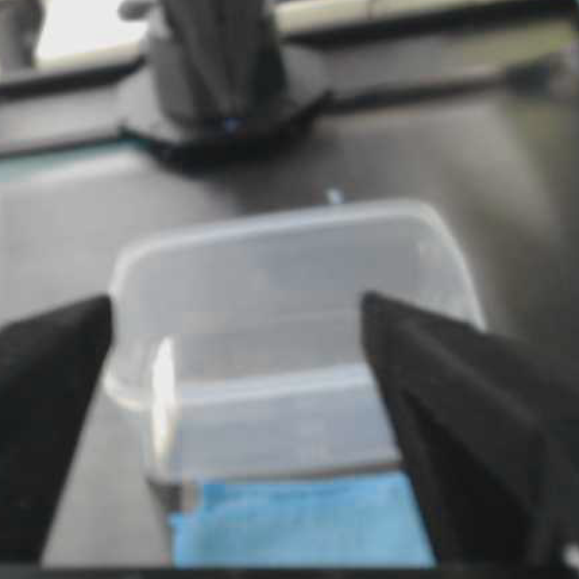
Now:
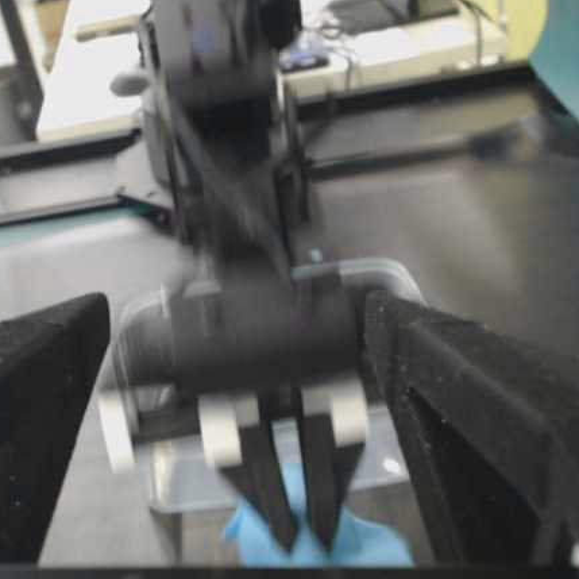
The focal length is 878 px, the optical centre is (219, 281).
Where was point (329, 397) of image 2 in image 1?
moved
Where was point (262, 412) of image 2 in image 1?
moved
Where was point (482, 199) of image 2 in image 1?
[518, 136]
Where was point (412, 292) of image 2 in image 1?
[439, 236]
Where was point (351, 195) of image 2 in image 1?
[374, 129]
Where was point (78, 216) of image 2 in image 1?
[78, 149]
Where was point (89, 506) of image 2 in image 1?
[83, 469]
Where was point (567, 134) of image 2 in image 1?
out of view
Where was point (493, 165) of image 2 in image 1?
[531, 99]
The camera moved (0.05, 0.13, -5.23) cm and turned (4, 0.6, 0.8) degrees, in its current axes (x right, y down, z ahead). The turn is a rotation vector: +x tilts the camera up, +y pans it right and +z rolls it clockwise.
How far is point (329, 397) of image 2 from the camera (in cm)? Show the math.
Same point in image 1: it moved, so can't triangulate
Estimated depth ≈ 33.3 cm
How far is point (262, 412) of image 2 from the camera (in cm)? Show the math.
Same point in image 1: it moved, so can't triangulate
Estimated depth ≈ 33.4 cm
